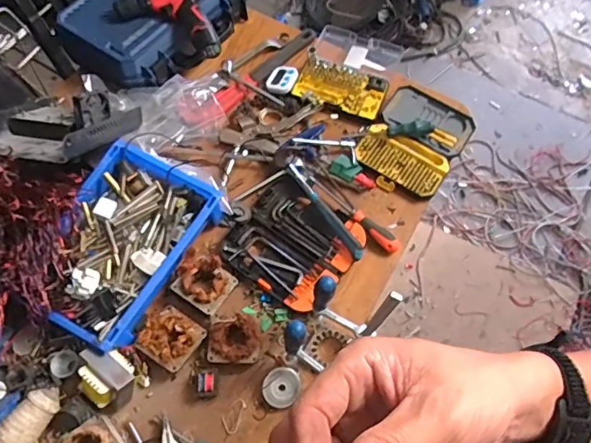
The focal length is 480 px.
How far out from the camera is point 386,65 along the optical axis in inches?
43.98

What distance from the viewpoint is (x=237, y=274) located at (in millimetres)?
874

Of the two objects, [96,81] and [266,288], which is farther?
[96,81]

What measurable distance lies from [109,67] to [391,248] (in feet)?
2.302

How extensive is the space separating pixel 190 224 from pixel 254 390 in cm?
30.5

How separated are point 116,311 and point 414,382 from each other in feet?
2.157

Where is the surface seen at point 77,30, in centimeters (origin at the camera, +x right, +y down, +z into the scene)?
(-43.1, -38.3, 102.5)

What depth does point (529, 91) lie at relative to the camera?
2.129 metres

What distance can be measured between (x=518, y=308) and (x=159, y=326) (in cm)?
125.0

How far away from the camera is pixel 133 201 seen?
0.853 m

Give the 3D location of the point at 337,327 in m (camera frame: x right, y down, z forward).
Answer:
(0.074, 0.181, 0.812)

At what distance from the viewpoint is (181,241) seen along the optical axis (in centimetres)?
82.4

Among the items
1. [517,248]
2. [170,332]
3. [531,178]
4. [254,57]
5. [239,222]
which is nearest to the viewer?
[170,332]

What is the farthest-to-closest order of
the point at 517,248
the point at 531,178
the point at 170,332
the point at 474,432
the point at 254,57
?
the point at 531,178, the point at 517,248, the point at 254,57, the point at 170,332, the point at 474,432

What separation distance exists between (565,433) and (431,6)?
8.001 feet

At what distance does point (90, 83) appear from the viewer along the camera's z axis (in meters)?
0.943

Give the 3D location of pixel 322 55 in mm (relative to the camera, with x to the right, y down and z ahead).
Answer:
(64, -375, 1100)

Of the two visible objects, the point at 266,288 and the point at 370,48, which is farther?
the point at 370,48

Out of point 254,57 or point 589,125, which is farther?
point 589,125

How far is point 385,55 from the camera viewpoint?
1.119m

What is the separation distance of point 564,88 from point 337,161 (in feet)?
5.823

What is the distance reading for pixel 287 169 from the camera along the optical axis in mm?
938

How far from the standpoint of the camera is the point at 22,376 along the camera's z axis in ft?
2.594
